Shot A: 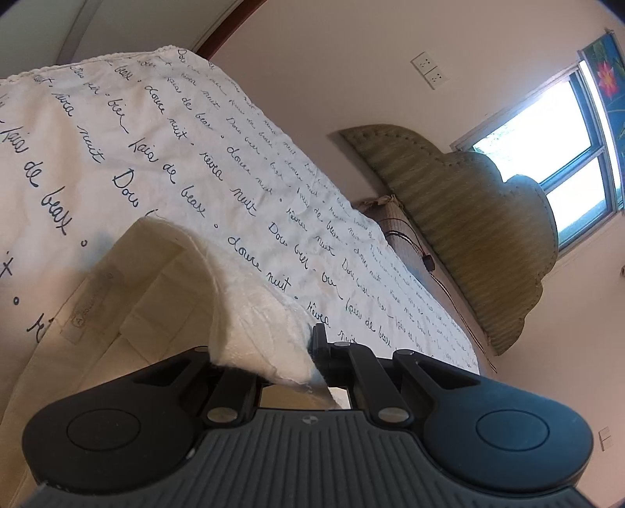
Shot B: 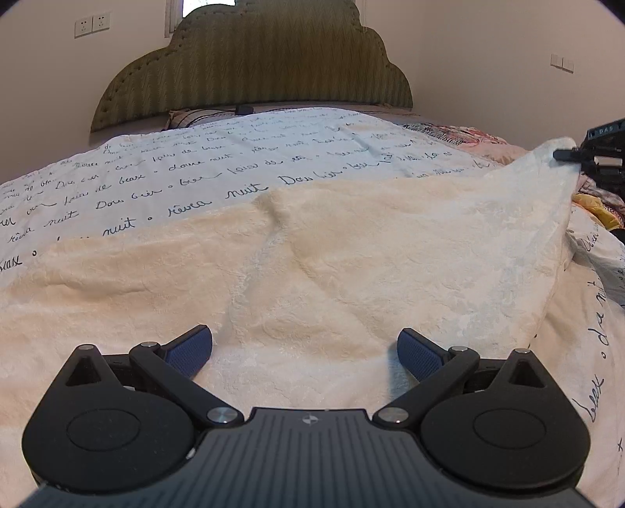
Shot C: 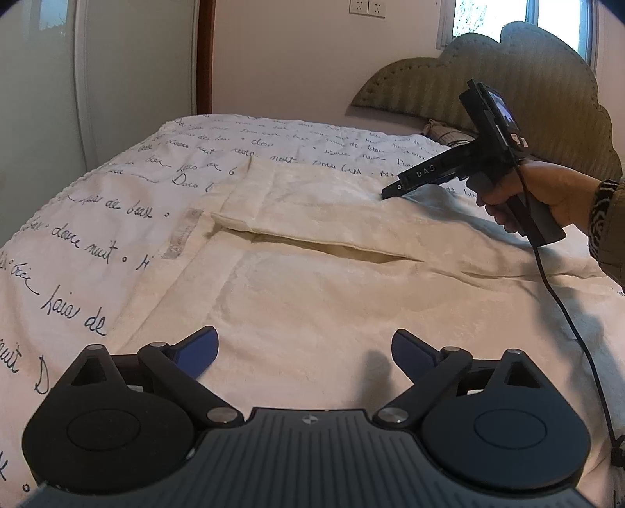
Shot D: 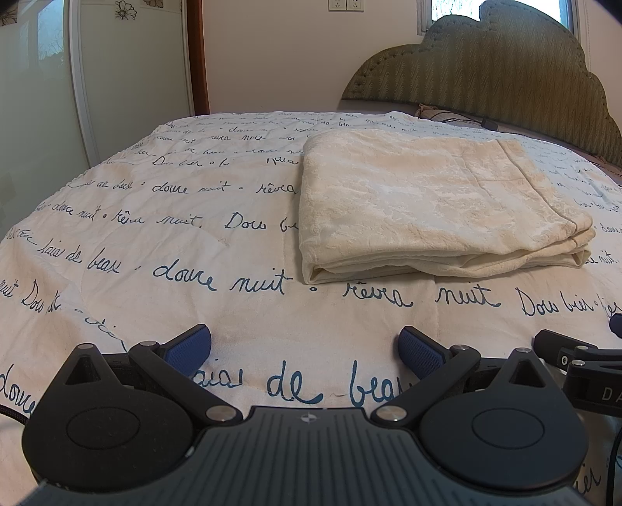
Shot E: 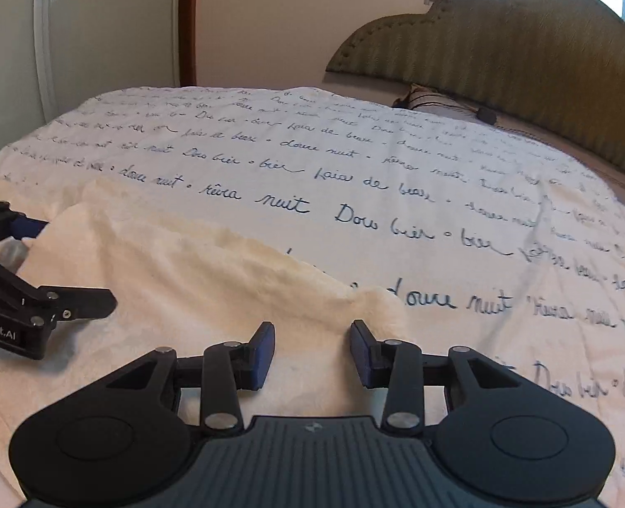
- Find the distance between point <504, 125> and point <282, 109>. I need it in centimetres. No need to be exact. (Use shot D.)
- 116 cm
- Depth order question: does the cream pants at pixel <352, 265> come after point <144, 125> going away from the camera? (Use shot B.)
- no
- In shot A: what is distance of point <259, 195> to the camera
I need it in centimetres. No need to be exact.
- 35 cm
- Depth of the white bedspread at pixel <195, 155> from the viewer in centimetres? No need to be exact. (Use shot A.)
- 28 cm
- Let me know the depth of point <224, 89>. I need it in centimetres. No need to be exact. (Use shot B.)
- 114 cm
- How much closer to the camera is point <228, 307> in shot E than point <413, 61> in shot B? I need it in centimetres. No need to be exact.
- 146 cm
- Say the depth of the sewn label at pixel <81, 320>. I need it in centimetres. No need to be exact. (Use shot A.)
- 13 cm
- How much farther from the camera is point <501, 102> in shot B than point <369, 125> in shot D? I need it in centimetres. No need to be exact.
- 77 cm
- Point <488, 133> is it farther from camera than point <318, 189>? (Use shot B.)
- yes
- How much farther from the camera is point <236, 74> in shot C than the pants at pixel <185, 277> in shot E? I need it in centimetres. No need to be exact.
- 101 cm
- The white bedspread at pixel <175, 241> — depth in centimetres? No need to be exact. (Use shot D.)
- 19 cm
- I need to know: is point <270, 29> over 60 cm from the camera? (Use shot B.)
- yes
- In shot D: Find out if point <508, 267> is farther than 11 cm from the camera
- yes
